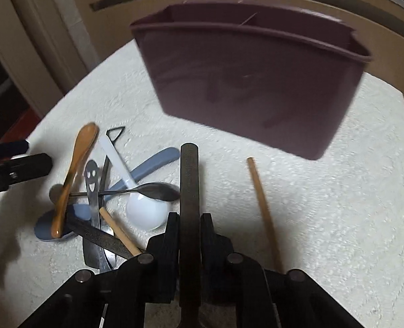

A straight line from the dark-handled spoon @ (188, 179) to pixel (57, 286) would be 6.0 inches long.
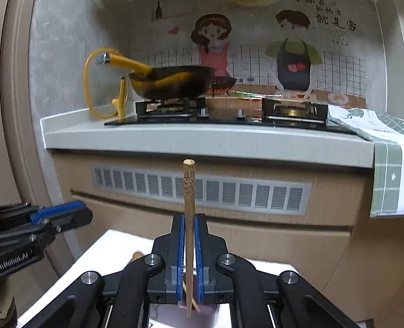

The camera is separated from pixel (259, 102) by 34.7 inches.
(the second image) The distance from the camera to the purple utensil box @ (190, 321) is 10.9 inches.
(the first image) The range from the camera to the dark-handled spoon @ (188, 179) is 4.9 inches.
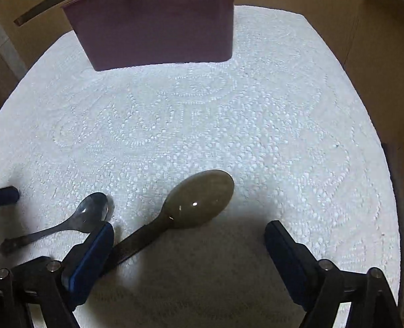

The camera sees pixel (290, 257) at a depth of 3.2 inches.
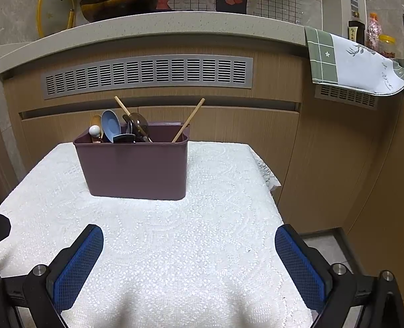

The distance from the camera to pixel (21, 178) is 21.6 inches.
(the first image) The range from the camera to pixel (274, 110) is 5.6 inches.
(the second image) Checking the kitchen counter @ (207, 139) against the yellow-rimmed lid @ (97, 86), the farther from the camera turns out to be the yellow-rimmed lid.
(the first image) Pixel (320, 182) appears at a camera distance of 6.0 inches.
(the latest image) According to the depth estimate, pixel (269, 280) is 8.2 inches from the camera.
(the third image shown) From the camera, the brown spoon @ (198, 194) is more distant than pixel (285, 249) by 1.5 inches.
